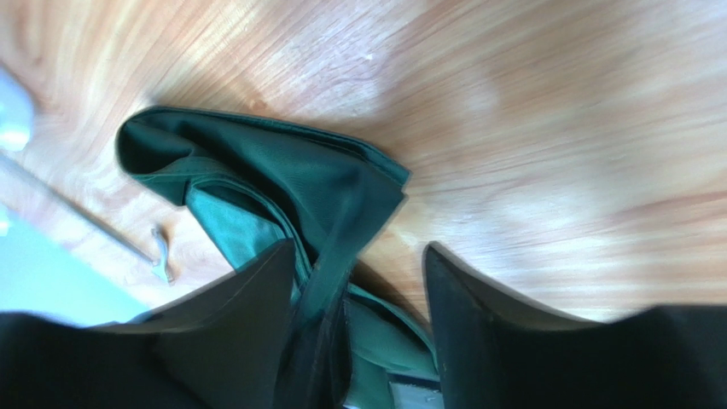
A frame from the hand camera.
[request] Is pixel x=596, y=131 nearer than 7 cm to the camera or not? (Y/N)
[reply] N
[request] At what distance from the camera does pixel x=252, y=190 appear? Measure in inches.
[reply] 7.6
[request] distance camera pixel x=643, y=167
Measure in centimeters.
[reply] 11.4
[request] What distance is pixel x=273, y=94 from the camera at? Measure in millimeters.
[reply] 157
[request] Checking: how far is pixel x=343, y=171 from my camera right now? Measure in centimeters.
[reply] 15.9
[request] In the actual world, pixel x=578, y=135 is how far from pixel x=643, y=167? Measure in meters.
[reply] 0.022
